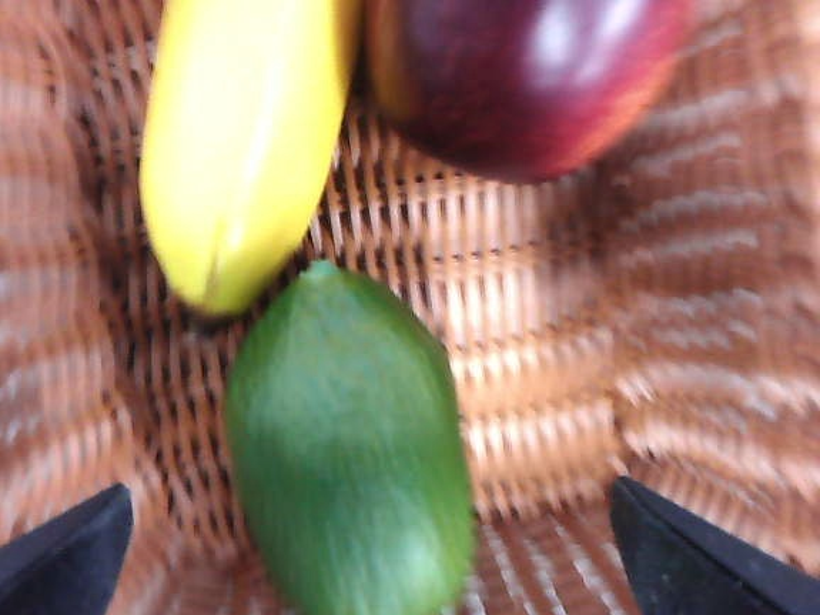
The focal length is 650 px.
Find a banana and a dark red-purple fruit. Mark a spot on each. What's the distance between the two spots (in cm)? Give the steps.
Banana: pixel (251, 79), depth ~ 13.3 cm
Dark red-purple fruit: pixel (511, 89), depth ~ 12.0 cm
Gap across the image ~ 5.1 cm
Depth gap = 13.3 - 12.0 = 1.3 cm
Distance = sqrt(gap across the image**2 + depth gap**2) = sqrt(5.1**2 + 1.3**2) = 5.3 cm
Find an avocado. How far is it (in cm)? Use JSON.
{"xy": [342, 413], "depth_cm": 12.6}
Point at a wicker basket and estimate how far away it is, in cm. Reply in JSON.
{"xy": [622, 307], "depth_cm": 17.2}
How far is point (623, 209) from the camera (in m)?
0.165
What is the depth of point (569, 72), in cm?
11.7
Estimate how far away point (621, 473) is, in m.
0.185
